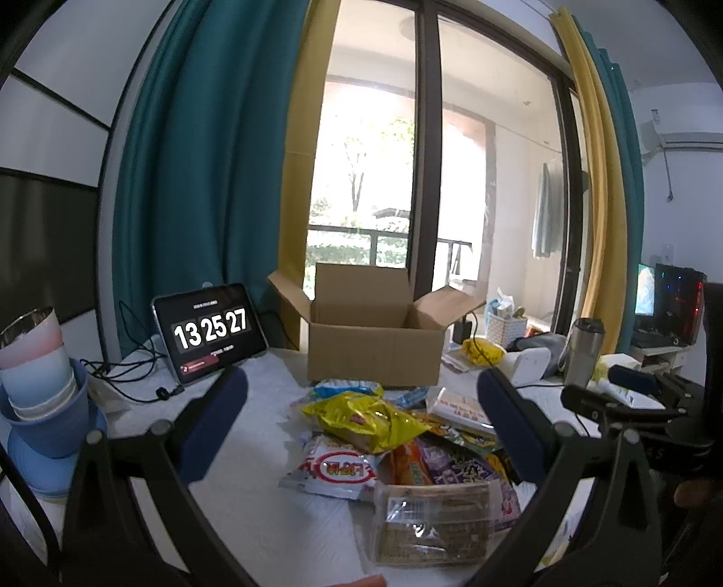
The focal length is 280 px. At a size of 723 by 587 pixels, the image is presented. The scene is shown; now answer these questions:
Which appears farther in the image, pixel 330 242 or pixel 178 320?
pixel 330 242

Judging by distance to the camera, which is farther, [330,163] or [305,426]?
[330,163]

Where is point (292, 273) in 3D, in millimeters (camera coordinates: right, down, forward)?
(-167, -48, 677)

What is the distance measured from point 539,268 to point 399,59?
1.055 m

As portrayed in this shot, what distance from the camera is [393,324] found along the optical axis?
76.1 centimetres

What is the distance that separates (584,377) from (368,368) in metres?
0.516

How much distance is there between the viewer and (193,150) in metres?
0.460

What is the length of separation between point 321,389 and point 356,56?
3.143 ft

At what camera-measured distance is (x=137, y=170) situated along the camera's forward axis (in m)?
0.388

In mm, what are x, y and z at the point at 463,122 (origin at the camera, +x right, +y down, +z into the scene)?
(377, -616, 809)

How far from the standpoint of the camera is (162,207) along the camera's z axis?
476 mm

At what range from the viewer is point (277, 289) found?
0.493 m

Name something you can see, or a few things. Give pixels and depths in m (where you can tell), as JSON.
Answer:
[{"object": "yellow bag", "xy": [356, 418], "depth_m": 0.270}, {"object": "clear-wrapped cracker pack", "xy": [433, 523]}, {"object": "open cardboard box", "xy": [375, 348], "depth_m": 0.507}, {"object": "red ring", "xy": [333, 472]}]

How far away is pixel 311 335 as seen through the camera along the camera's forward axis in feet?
1.606

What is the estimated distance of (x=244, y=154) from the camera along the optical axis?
508 millimetres

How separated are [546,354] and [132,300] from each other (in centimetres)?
96.0

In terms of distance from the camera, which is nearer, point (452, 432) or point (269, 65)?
point (452, 432)

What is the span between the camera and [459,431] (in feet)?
1.033
